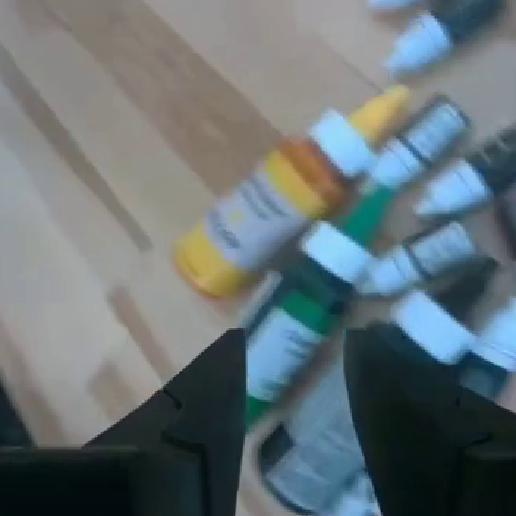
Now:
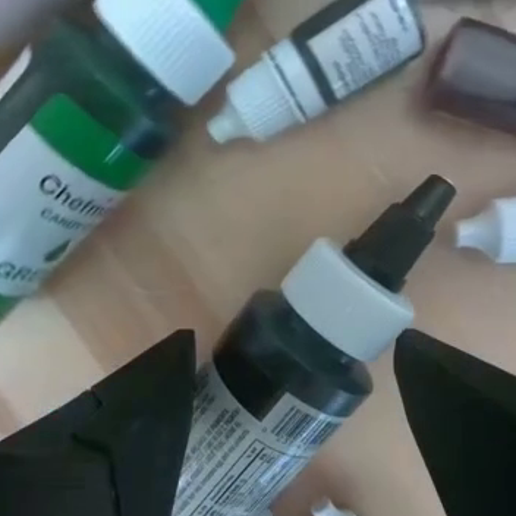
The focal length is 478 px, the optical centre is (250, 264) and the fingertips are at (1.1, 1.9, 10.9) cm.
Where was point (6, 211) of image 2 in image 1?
[269, 351]
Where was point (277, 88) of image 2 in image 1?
[396, 271]
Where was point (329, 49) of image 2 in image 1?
[423, 252]
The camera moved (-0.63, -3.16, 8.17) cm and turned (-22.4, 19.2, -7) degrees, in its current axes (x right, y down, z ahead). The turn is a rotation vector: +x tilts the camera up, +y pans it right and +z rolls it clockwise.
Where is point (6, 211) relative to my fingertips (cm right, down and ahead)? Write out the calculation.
Match in image 1: (269, 351)
Lens distortion: small
Without the rotation = (269, 351) rotated by (22.4, -19.2, 7) degrees = (103, 151)
Parallax in x = 103 − 6 = 97 px
Pixels from centre = 103 − 250 = -147 px
Depth = (focal length × move right − pixels from centre × move ahead) ÷ parallax = (478 × (-0.63) − (-147) × 8.17) ÷ 97 = (-301.14 − (-1200.99)) ÷ 97 = 899.85 ÷ 97 = 9.3 cm
Right of the camera = (x − centre x) × depth ÷ focal length = (6 − 250) × 9.3 ÷ 478 = -4.7 cm
Down from the camera = (y − centre y) × depth ÷ focal length = (211 − 264) × 9.3 ÷ 478 = -1.0 cm
Offset = (right, down, depth) − fingertips = (-4.7, -1.0, 9.3) − (1.1, 1.9, 10.9) = (-5.8, -2.9, -1.6) cm
If I closed now, would that point be between the fingertips? no
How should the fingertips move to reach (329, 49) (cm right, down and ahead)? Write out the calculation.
Match in image 1: (423, 252)
Lens distortion: small
Without the rotation = (423, 252) rotated by (22.4, -19.2, 7) degrees = (273, 72)
Parallax in x = 273 − 329 = -56 px
Pixels from centre = 273 − 250 = 23 px
Depth = (focal length × move right − pixels from centre × move ahead) ÷ parallax = (478 × (-0.63) − 23 × 8.17) ÷ (-56) = (-301.14 − 187.91) ÷ (-56) = -489.05 ÷ (-56) = 8.7 cm
Right of the camera = (x − centre x) × depth ÷ focal length = (329 − 250) × 8.7 ÷ 478 = 1.4 cm
Down from the camera = (y − centre y) × depth ÷ focal length = (49 − 264) × 8.7 ÷ 478 = -3.9 cm
Offset = (right, down, depth) − fingertips = (1.4, -3.9, 8.7) − (1.1, 1.9, 10.9) = (0.3, -5.8, -2.2) cm
If I closed now, would that point be between the fingertips? no
